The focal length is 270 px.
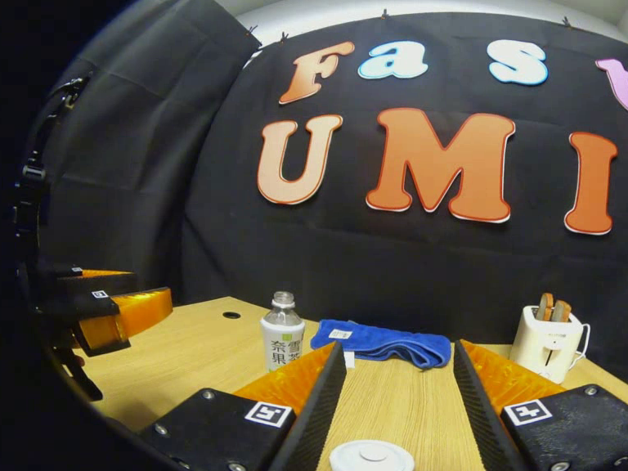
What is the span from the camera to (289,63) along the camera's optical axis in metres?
0.842

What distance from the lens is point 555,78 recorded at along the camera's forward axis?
344 mm

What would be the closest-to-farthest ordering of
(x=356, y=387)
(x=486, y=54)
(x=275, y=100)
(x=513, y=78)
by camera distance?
1. (x=356, y=387)
2. (x=513, y=78)
3. (x=486, y=54)
4. (x=275, y=100)

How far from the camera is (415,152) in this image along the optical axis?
0.539m

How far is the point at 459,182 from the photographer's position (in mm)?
487

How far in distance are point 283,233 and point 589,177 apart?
799 millimetres

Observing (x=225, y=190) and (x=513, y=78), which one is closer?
(x=513, y=78)

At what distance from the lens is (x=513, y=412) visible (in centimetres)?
4.9

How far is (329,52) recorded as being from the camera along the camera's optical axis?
29.69 inches

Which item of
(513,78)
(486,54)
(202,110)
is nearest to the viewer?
(513,78)

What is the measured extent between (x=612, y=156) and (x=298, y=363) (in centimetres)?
75.7

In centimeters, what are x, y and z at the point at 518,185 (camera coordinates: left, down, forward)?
(-42.4, -12.5, 41.7)

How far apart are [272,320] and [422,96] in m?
0.666

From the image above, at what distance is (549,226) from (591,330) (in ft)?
1.109

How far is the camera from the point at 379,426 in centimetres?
26.5

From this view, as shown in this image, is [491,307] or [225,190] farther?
[225,190]

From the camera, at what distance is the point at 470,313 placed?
1.603 feet

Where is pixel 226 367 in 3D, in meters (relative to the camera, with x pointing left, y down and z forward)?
(0.189, 0.274, 0.418)

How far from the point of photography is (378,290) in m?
0.594

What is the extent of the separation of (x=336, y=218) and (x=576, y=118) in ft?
2.297

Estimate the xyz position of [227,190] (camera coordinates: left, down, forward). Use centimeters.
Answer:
(30.3, -16.4, 84.8)

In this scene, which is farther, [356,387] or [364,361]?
[364,361]

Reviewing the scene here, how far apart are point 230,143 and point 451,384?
40.70 inches
